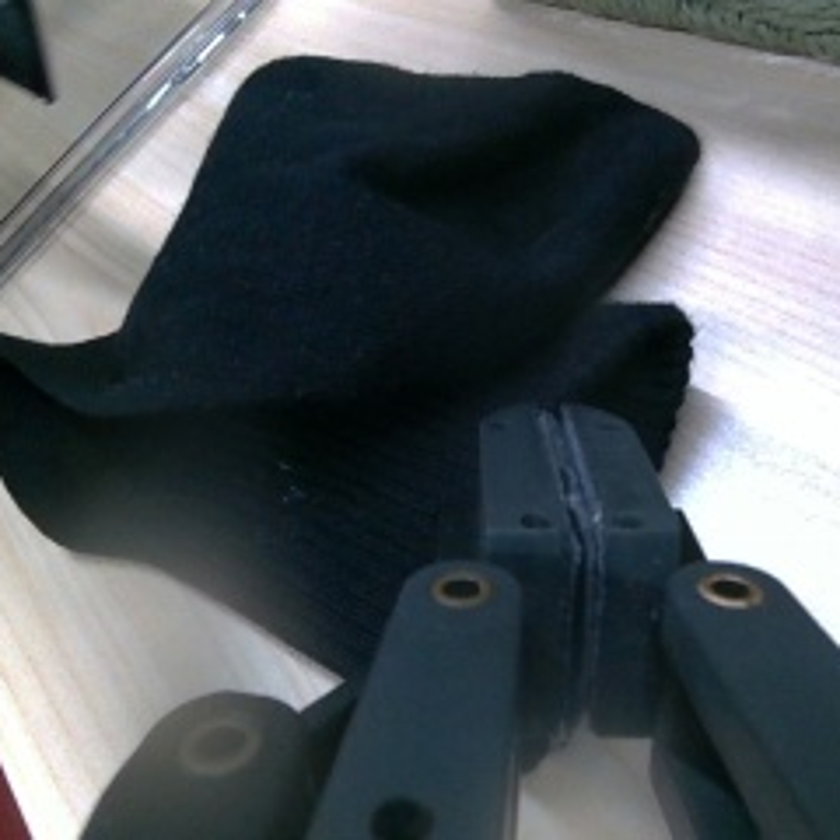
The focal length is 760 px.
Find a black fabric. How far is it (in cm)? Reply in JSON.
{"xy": [239, 446], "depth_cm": 13.5}
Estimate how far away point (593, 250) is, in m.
0.124
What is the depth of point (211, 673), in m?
0.135
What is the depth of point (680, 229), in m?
0.136
